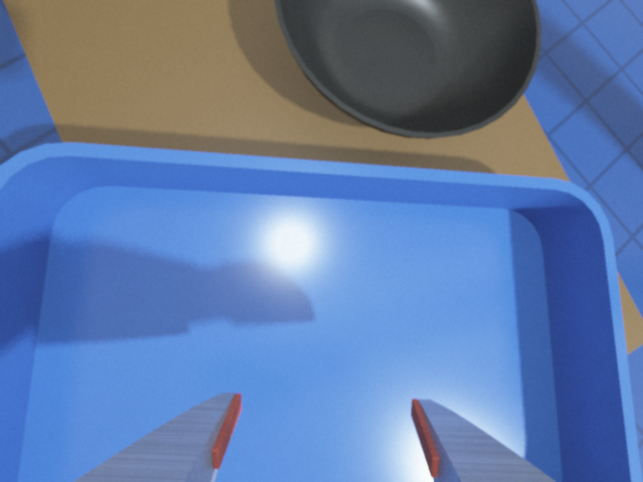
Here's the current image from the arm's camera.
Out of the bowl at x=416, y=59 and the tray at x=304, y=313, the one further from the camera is the bowl.
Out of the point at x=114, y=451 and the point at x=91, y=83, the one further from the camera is the point at x=91, y=83.
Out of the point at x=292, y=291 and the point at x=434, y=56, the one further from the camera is the point at x=434, y=56.
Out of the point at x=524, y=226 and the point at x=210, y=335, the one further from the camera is the point at x=524, y=226.
